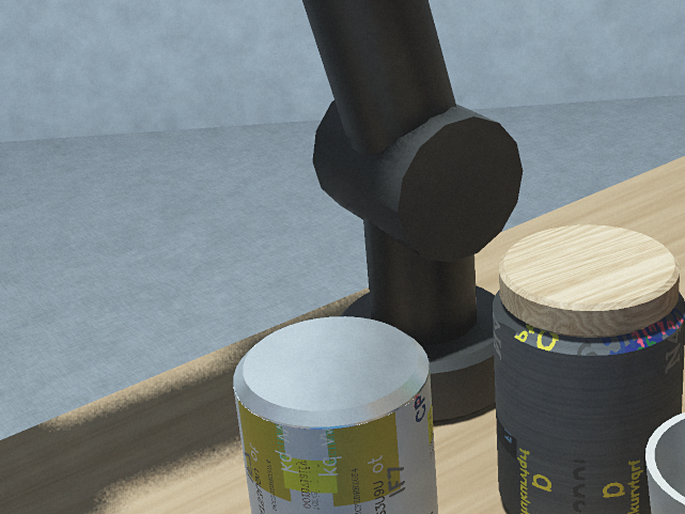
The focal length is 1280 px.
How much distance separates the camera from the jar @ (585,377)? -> around 49.9 cm
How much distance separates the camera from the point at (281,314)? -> around 222.6 cm
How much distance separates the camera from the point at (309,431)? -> around 45.3 cm
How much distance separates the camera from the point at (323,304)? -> around 224.7 cm
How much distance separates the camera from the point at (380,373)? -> around 47.2 cm
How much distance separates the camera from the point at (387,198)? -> around 57.6 cm
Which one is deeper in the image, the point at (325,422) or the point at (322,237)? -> the point at (322,237)
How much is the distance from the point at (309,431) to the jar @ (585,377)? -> around 11.6 cm
